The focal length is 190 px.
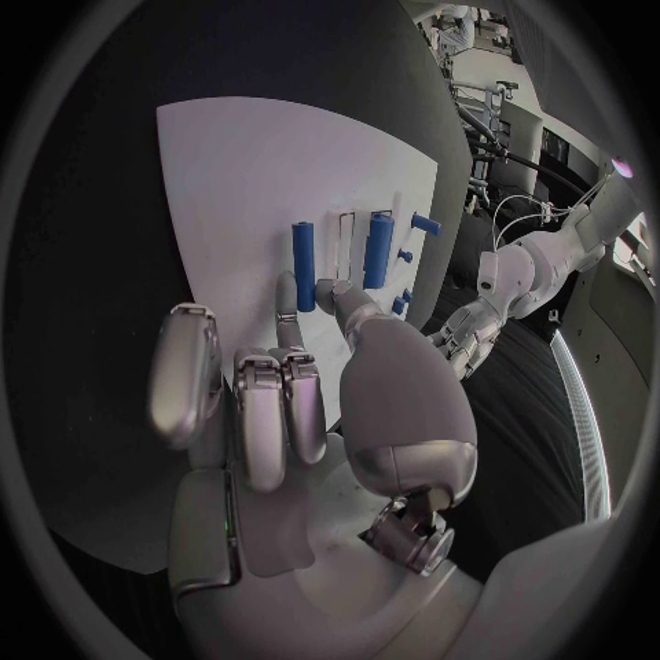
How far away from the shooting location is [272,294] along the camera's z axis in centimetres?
13.6

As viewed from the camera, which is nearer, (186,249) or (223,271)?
(186,249)

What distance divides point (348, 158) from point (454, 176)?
0.450 meters

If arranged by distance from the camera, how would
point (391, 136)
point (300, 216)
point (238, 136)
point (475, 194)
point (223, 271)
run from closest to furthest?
point (238, 136) → point (223, 271) → point (300, 216) → point (391, 136) → point (475, 194)

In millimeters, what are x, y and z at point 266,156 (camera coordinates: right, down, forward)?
(-36, -83, 90)

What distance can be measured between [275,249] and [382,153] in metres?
0.142

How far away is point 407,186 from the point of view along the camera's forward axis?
20.5 cm

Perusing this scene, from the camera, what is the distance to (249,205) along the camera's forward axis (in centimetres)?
9.7

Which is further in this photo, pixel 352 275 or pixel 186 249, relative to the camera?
pixel 352 275

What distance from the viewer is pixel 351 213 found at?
14.3 centimetres

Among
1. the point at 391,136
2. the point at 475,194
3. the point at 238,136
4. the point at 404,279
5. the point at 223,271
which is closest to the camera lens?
the point at 238,136

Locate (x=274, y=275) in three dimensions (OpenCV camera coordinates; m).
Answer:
(-0.037, -0.031, 0.130)

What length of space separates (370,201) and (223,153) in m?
0.143

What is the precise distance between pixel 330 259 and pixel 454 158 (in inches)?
18.07

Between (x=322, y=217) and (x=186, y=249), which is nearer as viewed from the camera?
(x=186, y=249)

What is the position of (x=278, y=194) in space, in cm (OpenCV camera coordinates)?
(-3.1, -7.0, 10.7)

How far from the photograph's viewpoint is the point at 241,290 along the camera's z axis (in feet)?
0.379

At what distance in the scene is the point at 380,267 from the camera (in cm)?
17.6

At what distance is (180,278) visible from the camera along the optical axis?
0.287 ft

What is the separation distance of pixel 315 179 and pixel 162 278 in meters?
0.115

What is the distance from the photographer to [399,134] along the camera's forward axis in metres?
0.160

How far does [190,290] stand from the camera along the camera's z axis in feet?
0.310

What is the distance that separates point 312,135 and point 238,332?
0.125 metres
